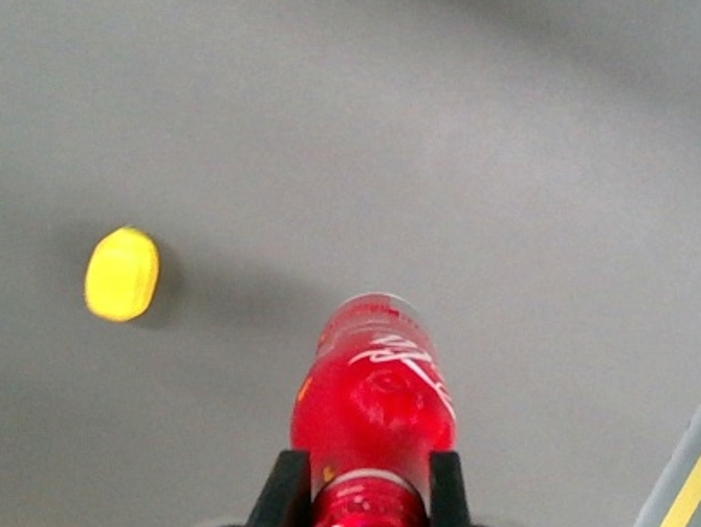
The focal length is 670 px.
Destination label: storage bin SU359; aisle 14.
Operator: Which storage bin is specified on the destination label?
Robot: The destination label specifies storage bin SU359.
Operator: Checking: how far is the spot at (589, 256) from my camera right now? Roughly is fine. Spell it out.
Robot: five hundred ninety-eight millimetres
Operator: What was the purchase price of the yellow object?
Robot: The price of the yellow object cannot be determined from the photo.
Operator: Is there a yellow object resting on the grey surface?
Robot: Yes, a small yellow object rests on the grey surface.
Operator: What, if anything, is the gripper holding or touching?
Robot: A red bottle.
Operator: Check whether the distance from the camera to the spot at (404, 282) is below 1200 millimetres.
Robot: yep
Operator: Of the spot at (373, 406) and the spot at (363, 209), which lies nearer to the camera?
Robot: the spot at (373, 406)
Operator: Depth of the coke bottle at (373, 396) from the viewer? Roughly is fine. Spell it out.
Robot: one hundred seventy-five millimetres
